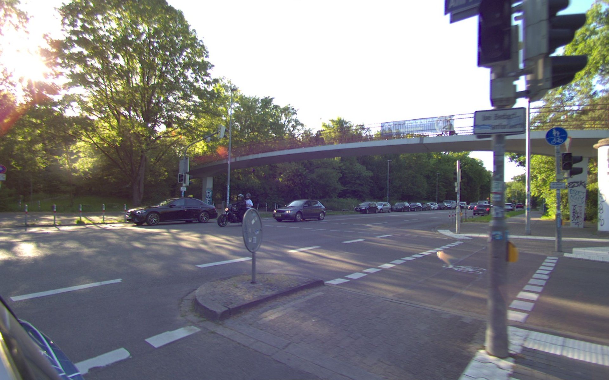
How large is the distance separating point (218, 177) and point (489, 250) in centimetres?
3790

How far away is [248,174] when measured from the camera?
151 feet

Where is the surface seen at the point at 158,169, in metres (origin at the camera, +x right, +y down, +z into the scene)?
(-17.11, -2.26, 38.39)

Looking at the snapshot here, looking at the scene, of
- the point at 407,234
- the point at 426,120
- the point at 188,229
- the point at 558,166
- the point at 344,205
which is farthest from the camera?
the point at 344,205

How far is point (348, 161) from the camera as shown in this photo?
55.3 metres

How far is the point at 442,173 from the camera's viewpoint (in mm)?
79710

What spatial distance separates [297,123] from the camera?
71.0 m

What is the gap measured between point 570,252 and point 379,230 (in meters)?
7.43

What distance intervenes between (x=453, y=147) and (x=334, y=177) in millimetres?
20144

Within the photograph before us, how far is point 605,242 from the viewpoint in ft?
36.7

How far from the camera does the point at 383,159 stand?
6372cm

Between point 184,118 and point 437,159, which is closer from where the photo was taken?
point 184,118

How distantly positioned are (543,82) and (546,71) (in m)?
0.13

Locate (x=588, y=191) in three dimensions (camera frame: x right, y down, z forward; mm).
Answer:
(15565, 145, 17079)

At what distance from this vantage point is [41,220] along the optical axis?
1621 centimetres

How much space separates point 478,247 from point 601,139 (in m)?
11.9

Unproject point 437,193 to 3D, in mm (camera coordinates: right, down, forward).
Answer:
(33459, 1084, 76965)

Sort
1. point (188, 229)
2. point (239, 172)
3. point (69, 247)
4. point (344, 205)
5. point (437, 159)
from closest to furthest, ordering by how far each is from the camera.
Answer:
point (69, 247) → point (188, 229) → point (344, 205) → point (239, 172) → point (437, 159)

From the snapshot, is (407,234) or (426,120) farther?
(426,120)

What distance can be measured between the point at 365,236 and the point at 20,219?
1775cm

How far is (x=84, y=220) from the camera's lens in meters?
16.9

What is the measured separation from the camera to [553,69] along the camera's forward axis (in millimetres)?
2635

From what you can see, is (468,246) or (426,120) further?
(426,120)
